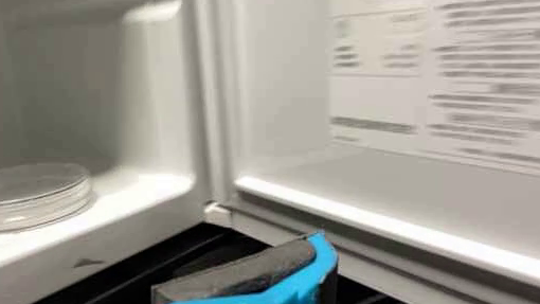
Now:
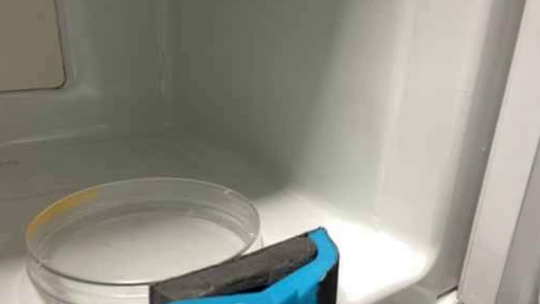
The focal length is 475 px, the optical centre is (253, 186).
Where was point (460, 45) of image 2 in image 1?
[174, 63]
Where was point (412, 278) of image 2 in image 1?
[183, 191]
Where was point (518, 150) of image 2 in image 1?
[212, 111]
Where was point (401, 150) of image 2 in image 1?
[165, 123]
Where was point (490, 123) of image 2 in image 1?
[200, 100]
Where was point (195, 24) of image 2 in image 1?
[33, 70]
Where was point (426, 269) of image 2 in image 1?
[191, 186]
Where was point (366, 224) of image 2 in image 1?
[160, 172]
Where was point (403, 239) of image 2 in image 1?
[178, 174]
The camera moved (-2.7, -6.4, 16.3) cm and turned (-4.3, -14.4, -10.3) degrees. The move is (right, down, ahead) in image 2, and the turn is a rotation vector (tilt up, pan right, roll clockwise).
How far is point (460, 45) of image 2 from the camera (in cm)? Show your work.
Match in image 1: (174, 63)
Lens distortion: small
Corrected for the turn = (174, 63) rotated by (4.3, 14.4, 10.3) degrees = (320, 23)
Shift in x = 320 - 460 = -140 px
Pixels from centre = 320 - 253 = 67 px
Depth = (focal length * move right - pixels from centre * move ahead) / shift = (475 * (-2.7) - 67 * 16.3) / (-140) = (-1282.5 - 1092.1) / (-140) = -2374.6 / (-140) = 17.0 cm
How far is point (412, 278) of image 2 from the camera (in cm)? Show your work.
Match in image 1: (183, 191)
Lens distortion: small
Corrected for the turn = (183, 191) rotated by (4.3, 14.4, 10.3) degrees = (306, 154)
Shift in y = 154 - 278 = -124 px
Pixels from centre = 154 - 186 = -32 px
Depth = (focal length * move down - pixels from centre * move ahead) / shift = (475 * (-6.4) - (-32) * 16.3) / (-124) = (-3040 - (-521.6)) / (-124) = -2518.4 / (-124) = 20.3 cm
